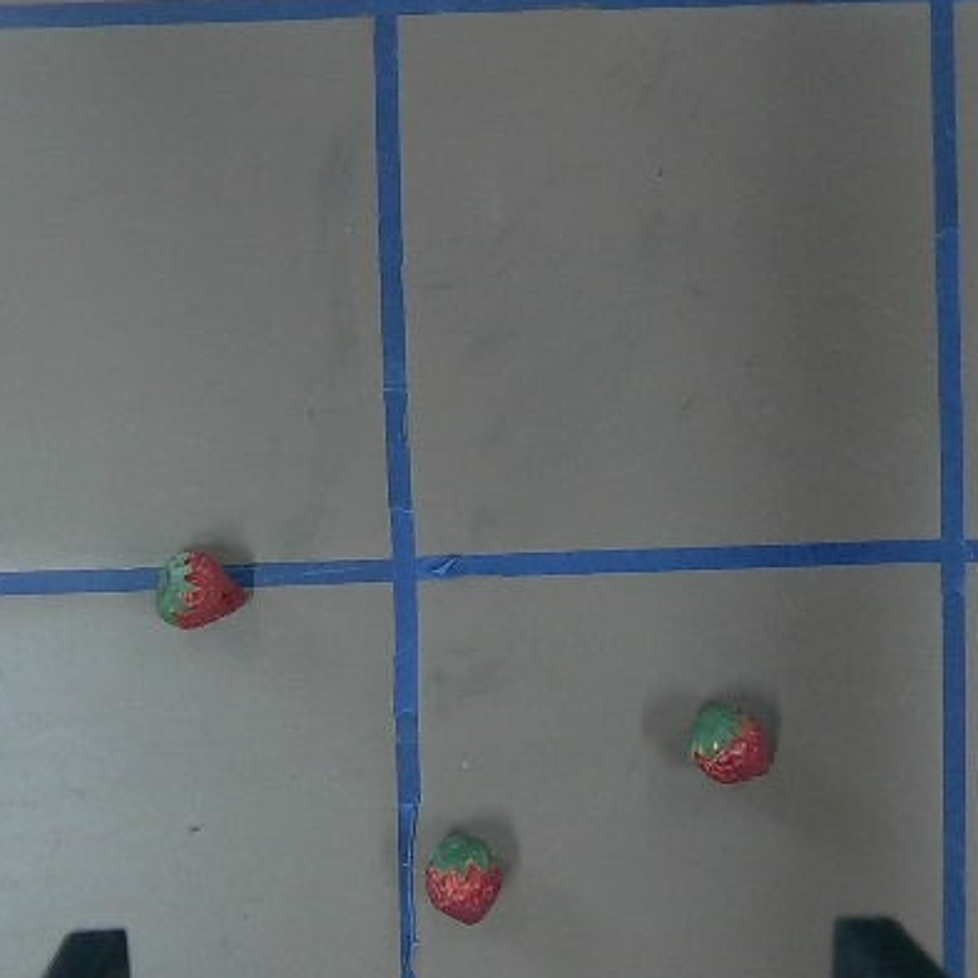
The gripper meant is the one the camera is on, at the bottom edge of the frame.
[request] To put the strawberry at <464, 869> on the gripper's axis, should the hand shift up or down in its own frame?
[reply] down
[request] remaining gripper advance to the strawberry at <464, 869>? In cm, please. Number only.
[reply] 30.6
